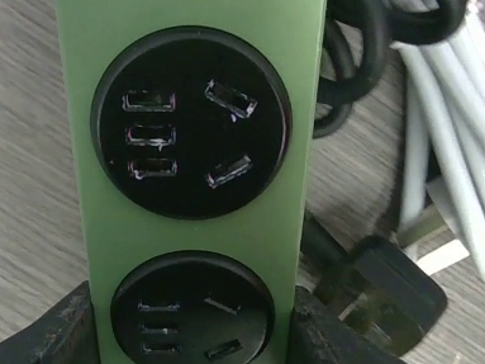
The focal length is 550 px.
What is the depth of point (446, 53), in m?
0.162
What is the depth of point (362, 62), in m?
0.146
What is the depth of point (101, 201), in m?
0.110
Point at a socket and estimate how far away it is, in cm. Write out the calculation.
Location: (193, 301)
Endpoints: (112, 316), (272, 316)
Span in the image = 272 - 112 = 160 px
Real span: about 3.5 cm
Depth = focal length * real span / span in the image = 550 * 3.5 / 160 = 12.0 cm
